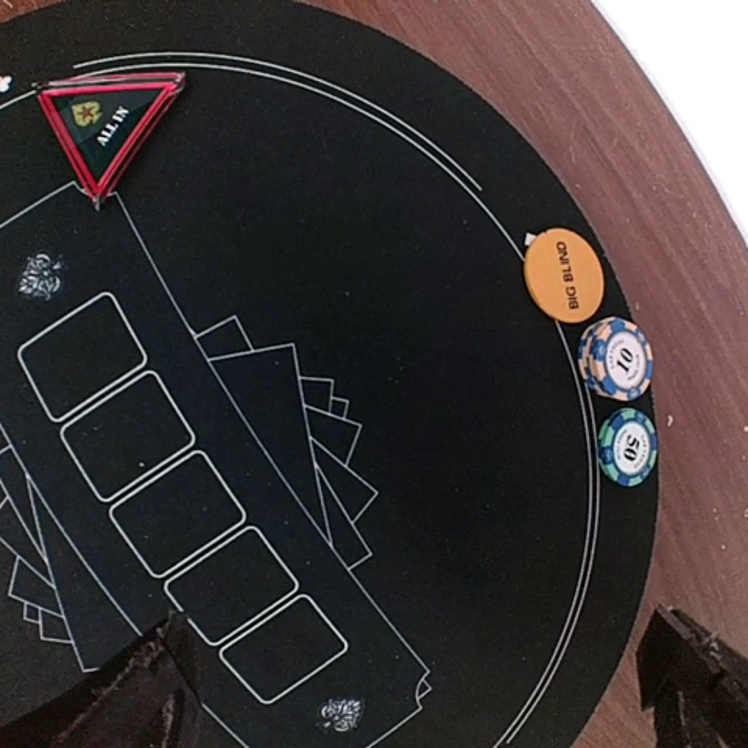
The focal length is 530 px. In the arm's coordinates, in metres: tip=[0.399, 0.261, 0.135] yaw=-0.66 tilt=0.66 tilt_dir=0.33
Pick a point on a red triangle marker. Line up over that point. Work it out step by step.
Red triangle marker: pixel (102, 117)
Spot straight below the gripper: (307, 544)
Offset right in the picture ~ -0.095 m
Offset up in the picture ~ 0.172 m
Picture right, in the arm's axes = (cos(yaw), sin(yaw)) = (cos(-0.66), sin(-0.66)) = (0.790, -0.613)
Picture up, in the arm's axes = (-sin(yaw), cos(yaw)) = (0.613, 0.790)
Move = offset right * picture right + offset up * picture up = -0.095 * (0.790, -0.613) + 0.172 * (0.613, 0.790) = (0.030, 0.194) m
Target = tip + move = (0.399, 0.261) + (0.030, 0.194) = (0.429, 0.455) m
Length of the move = sqrt(0.030**2 + 0.194**2) = 0.196 m
Lined up before the move (within 0.02 m)? 0.196 >= 0.02, so no
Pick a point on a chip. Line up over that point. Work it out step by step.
Chip: pixel (628, 435)
Spot straight below the gripper: (307, 544)
Offset right in the picture ~ 0.163 m
Offset up in the picture ~ 0.040 m
Picture right, in the arm's axes = (cos(yaw), sin(yaw)) = (cos(-0.66), sin(-0.66)) = (0.790, -0.613)
Picture up, in the arm's axes = (-sin(yaw), cos(yaw)) = (0.613, 0.790)
Move = offset right * picture right + offset up * picture up = 0.163 * (0.790, -0.613) + 0.040 * (0.613, 0.790) = (0.153, -0.068) m
Target = tip + move = (0.399, 0.261) + (0.153, -0.068) = (0.552, 0.193) m
Length of the move = sqrt(0.153**2 + (-0.068)**2) = 0.167 m
Lined up before the move (within 0.02 m)? 0.167 >= 0.02, so no
